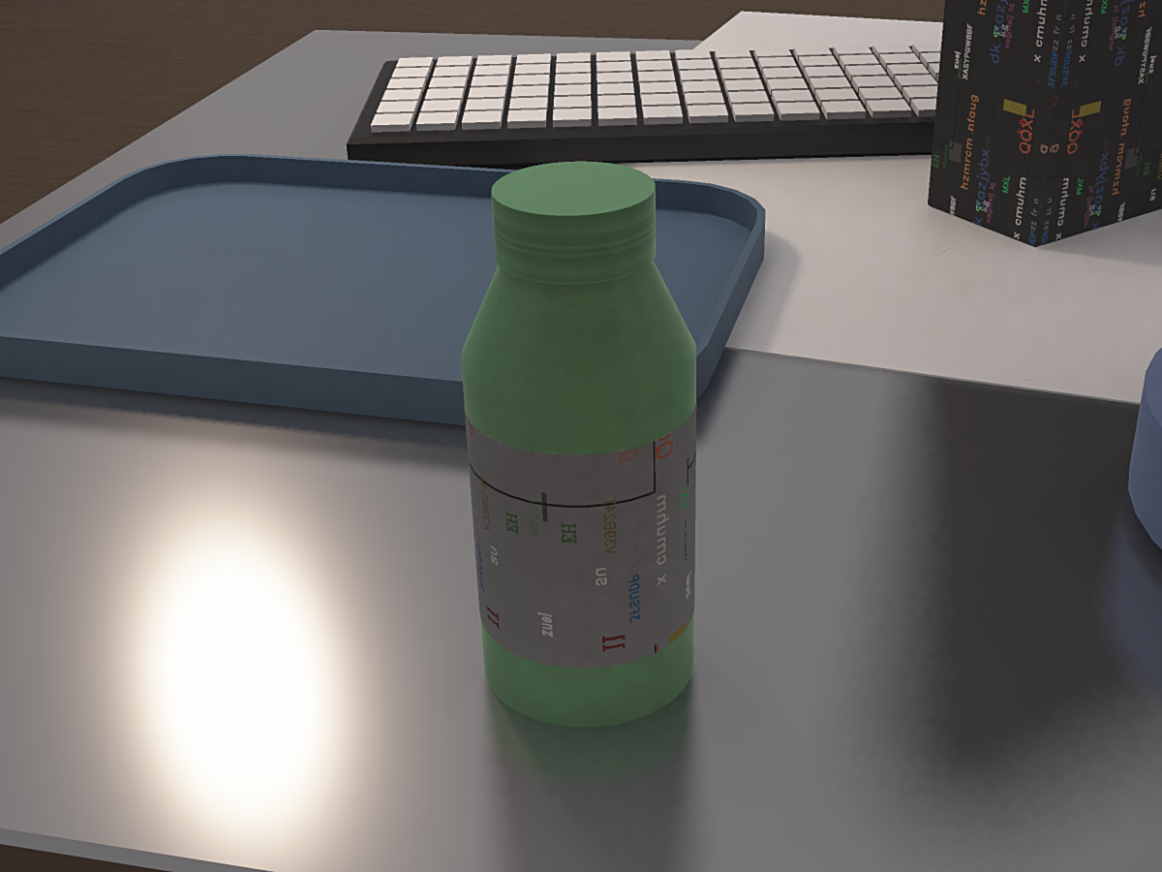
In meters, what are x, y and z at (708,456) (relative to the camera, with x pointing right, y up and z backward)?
(0.034, -0.006, -0.399)

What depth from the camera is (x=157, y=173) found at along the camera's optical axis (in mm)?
591

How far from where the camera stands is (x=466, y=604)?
34.2cm

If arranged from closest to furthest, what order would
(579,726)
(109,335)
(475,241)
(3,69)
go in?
(579,726) < (109,335) < (475,241) < (3,69)

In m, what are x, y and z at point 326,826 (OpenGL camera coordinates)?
(-0.048, -0.073, -0.279)

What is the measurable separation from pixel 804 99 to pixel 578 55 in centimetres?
12.9

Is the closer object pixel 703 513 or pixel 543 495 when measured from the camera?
pixel 543 495

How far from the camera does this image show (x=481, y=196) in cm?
57.8

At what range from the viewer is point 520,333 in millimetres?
269

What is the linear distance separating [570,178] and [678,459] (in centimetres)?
5.7

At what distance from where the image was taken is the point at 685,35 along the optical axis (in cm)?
399.3

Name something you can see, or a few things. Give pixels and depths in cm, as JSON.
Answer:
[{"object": "bottle", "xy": [582, 451], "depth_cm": 27.2}]

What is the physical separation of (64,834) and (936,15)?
4163mm

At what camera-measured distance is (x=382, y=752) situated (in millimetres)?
297

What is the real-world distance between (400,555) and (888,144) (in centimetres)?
34.0

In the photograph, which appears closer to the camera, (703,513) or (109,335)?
(703,513)

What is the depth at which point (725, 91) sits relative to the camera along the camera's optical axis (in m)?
0.66

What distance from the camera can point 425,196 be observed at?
22.88 inches
